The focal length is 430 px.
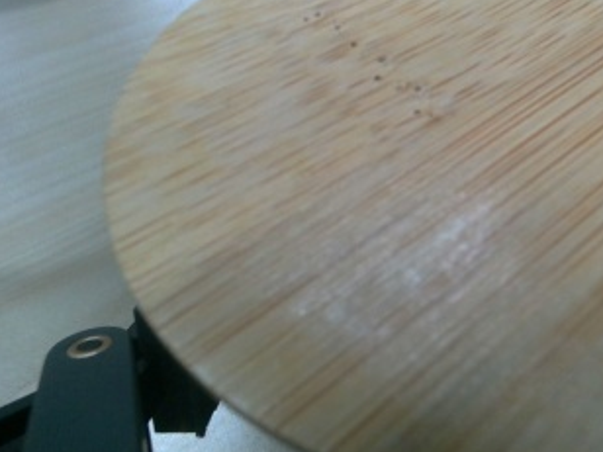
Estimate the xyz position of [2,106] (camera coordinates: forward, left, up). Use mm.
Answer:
(174, 113, 46)

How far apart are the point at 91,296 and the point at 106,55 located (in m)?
0.11

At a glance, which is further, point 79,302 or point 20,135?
point 20,135

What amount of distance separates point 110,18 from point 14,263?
0.13 meters

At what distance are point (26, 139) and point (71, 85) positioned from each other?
0.100 feet

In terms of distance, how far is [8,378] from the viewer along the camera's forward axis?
0.389ft

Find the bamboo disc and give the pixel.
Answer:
[451, 214]

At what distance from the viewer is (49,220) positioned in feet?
0.47

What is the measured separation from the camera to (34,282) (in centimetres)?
13.3

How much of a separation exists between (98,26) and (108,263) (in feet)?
0.41

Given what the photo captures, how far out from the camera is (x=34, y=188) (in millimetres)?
152

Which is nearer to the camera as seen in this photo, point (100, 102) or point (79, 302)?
point (79, 302)

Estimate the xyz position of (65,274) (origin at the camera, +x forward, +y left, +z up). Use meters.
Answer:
(0.134, 0.070, -0.015)

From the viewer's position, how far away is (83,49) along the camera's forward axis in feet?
0.63

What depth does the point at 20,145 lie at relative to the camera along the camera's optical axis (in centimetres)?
16.3

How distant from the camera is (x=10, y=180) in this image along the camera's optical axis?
0.15 meters

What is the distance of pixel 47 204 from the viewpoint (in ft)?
0.49
